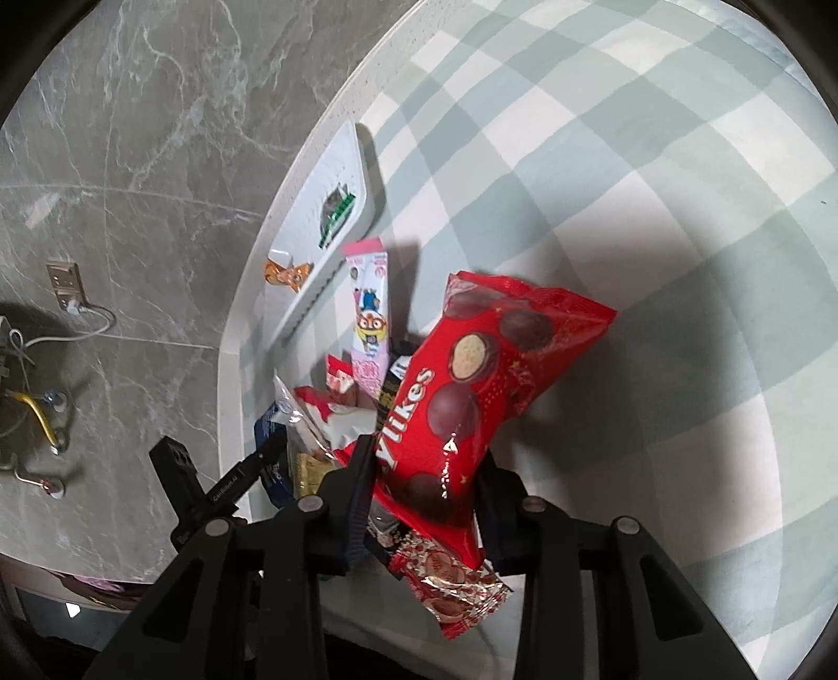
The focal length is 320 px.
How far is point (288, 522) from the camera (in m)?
0.07
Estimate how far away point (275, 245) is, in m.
0.46
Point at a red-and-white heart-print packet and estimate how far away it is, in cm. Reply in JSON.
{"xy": [450, 585], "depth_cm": 13.9}
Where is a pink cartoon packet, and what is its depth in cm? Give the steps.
Pixel: (369, 319)
Opposite edges: (365, 239), (375, 398)
Size in the image = sqrt((375 - 365)**2 + (398 - 239)**2) = 159 px
Real size ~ 10.4 cm
Depth = focal length * real size / size in the image = 320 * 10.4 / 159 = 20.9 cm
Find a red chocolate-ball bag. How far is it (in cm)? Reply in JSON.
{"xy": [471, 377], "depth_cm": 9.7}
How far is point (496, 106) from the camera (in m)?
0.16
